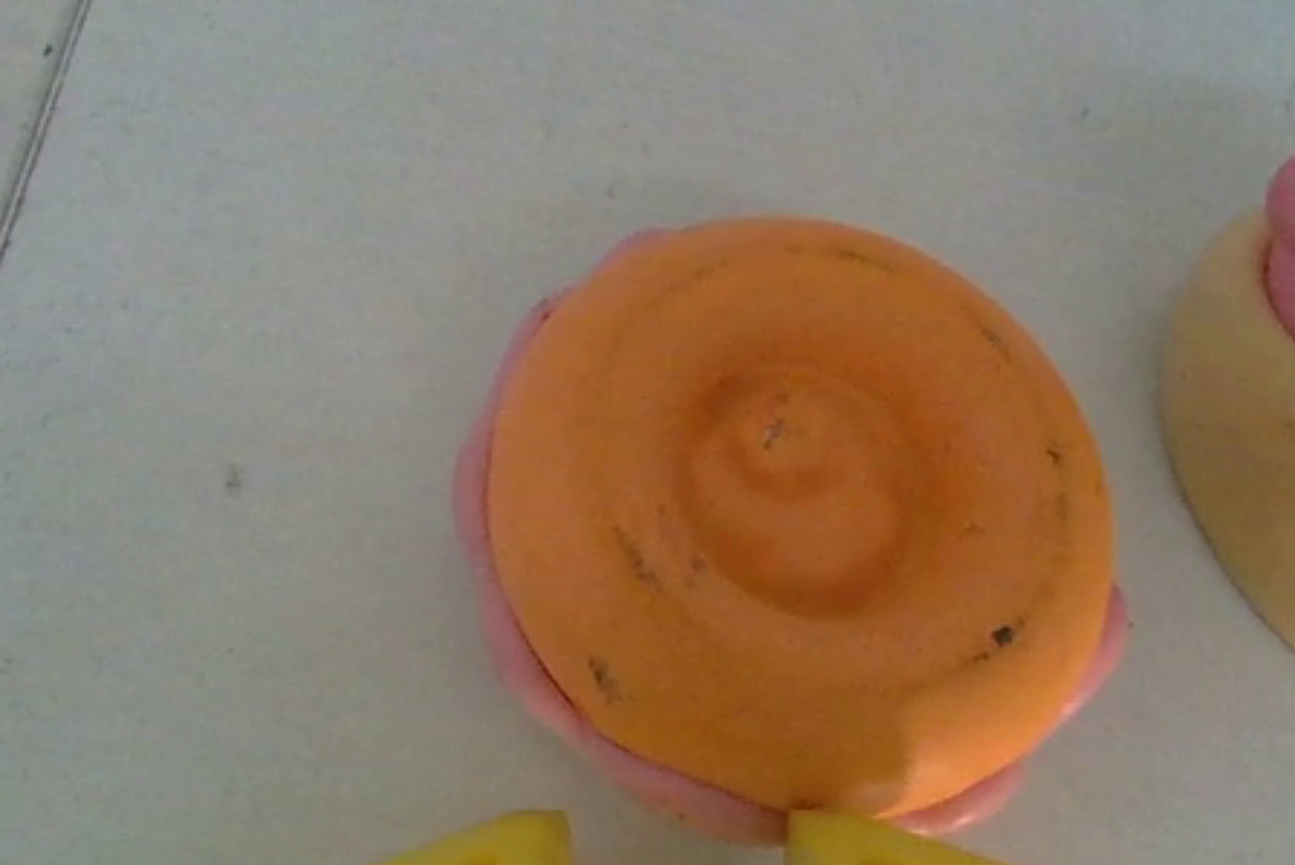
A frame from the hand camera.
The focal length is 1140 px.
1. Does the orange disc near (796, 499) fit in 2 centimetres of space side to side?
No
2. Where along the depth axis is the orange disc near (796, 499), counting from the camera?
9.8 centimetres
